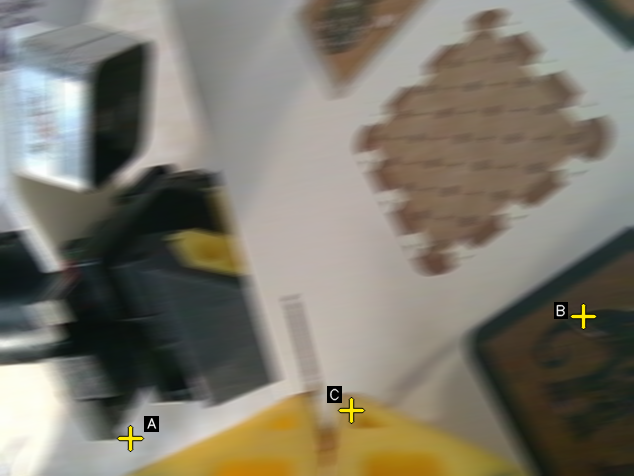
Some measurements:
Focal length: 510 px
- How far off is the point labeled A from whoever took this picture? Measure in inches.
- around 12.5 inches
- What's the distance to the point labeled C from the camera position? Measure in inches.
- around 3.3 inches
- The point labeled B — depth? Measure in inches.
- around 3.0 inches
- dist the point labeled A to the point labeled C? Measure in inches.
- around 11.0 inches
